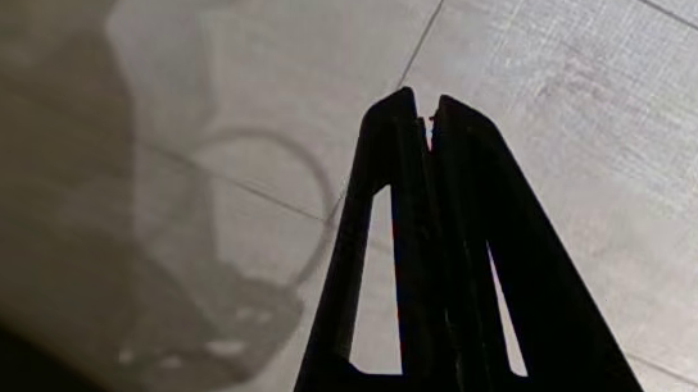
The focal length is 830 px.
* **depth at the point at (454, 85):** 472 millimeters
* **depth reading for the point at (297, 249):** 507 millimeters
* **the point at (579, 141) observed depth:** 484 millimeters
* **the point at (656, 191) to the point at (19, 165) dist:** 378 millimeters
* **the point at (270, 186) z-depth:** 492 millimeters
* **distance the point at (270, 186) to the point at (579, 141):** 184 millimeters
